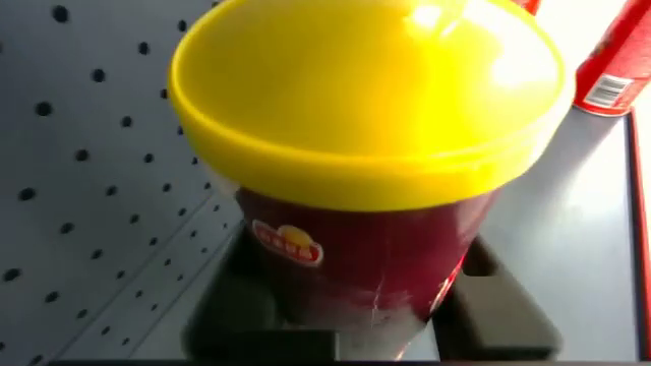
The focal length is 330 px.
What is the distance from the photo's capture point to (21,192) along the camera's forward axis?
0.456ft

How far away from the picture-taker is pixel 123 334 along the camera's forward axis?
217 mm

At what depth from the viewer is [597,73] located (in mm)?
340

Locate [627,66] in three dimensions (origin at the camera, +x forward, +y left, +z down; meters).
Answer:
(0.324, -0.294, -0.119)

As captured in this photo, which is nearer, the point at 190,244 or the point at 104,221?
the point at 104,221

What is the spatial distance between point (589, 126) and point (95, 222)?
441 millimetres

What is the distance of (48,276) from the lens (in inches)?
6.37

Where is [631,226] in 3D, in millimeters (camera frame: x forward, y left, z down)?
(266, -244, 30)

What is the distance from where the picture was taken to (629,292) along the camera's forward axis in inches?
9.12

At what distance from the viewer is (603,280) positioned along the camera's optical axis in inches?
9.39

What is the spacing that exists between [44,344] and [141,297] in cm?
5.3

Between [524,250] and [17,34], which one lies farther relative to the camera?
[524,250]

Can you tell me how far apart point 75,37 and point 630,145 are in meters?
0.443

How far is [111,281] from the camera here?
0.641 feet

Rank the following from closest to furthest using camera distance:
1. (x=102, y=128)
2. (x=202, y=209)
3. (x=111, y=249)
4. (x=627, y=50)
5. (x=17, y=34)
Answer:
(x=17, y=34), (x=102, y=128), (x=111, y=249), (x=202, y=209), (x=627, y=50)

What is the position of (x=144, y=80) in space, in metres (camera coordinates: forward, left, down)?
(0.164, 0.089, -0.053)

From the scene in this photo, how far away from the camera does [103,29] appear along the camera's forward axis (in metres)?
0.139

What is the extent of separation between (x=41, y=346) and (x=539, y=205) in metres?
0.355

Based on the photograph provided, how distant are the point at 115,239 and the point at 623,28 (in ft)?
1.470

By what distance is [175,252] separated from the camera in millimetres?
231

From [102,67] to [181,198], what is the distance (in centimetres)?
9.5

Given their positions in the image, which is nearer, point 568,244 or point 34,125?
point 34,125

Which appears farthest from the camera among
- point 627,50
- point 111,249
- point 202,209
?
point 627,50
